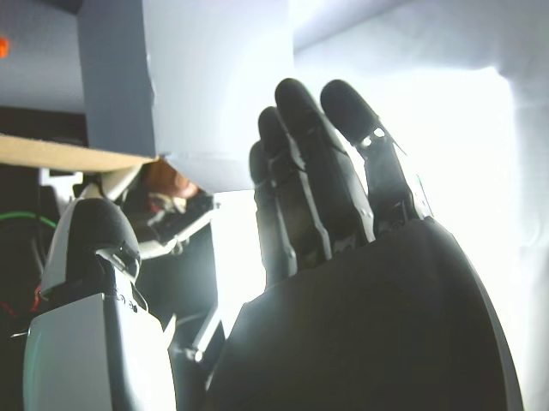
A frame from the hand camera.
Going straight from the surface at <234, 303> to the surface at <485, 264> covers 18.9 in.
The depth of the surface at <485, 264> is 10.6 in.
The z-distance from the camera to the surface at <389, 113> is 12.9 in.
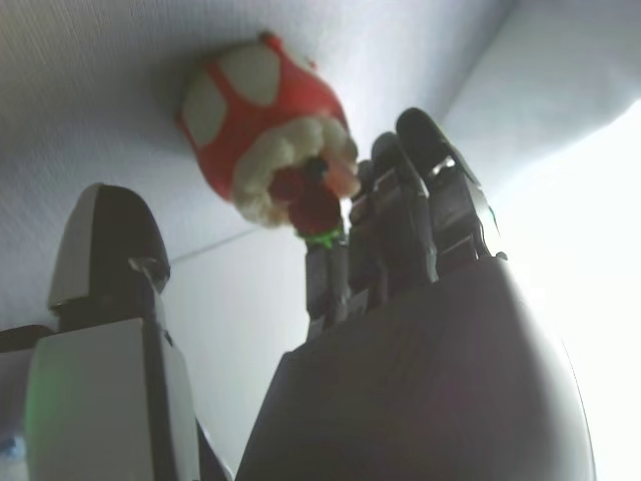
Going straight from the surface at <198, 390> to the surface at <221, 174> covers 4.9 in.
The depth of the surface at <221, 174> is 4.8 in.
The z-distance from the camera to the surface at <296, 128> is 4.6 in.
